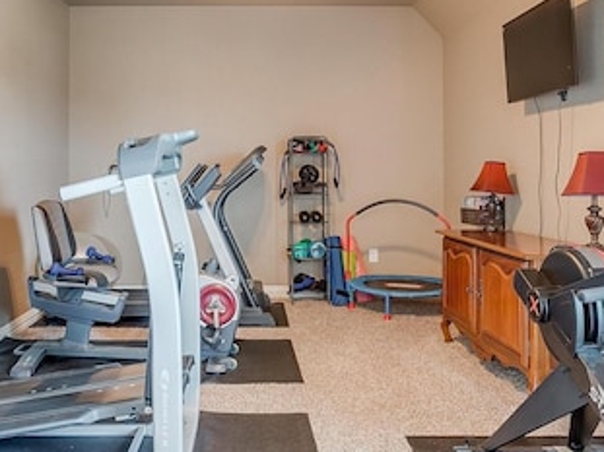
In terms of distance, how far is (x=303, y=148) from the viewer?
552 centimetres

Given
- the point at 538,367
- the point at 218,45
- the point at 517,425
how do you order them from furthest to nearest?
the point at 218,45, the point at 538,367, the point at 517,425

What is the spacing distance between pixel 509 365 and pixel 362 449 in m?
1.27

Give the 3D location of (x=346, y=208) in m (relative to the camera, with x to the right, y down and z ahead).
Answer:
(0.41, -0.18, 5.84)

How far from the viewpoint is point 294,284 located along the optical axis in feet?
18.5

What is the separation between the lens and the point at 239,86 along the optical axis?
562 cm

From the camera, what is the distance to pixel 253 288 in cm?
500

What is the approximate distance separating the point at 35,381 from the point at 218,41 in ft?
12.8

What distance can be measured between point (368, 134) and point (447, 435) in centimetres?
353

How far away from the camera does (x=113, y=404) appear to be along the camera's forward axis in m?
2.33

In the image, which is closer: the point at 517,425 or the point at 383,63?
the point at 517,425

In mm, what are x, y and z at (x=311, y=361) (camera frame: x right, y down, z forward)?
(39, 872, 3816)

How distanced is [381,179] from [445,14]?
1.61 metres

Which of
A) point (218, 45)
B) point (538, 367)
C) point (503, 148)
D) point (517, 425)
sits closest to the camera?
point (517, 425)

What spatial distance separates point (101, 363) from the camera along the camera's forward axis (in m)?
3.65

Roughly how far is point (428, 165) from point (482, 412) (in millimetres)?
3207

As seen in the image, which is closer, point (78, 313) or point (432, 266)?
point (78, 313)

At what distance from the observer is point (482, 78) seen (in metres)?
5.05

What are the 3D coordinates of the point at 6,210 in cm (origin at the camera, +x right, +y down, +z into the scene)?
(-219, -11, 399)

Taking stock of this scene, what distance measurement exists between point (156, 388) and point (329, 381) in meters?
1.55

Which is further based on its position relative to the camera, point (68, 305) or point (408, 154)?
point (408, 154)

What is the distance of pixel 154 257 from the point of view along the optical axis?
2.05m

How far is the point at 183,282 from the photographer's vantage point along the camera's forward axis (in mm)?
2447
